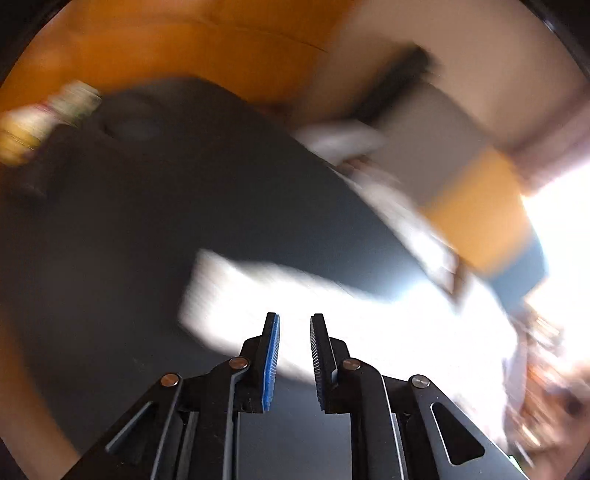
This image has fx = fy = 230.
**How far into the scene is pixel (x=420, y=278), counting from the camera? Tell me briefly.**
The camera is separated from pixel (x=420, y=278) by 375 mm.

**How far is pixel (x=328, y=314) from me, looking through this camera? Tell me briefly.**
In this image, the depth of pixel (x=328, y=314) is roughly 247 mm.

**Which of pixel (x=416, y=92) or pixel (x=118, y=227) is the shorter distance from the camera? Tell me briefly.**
Between pixel (x=416, y=92) and pixel (x=118, y=227), the one closer to the camera is pixel (x=118, y=227).

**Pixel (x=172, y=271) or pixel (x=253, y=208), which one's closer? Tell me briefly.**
Comparing how far pixel (x=253, y=208) and pixel (x=172, y=271) are from the camera, the nearer is pixel (x=172, y=271).

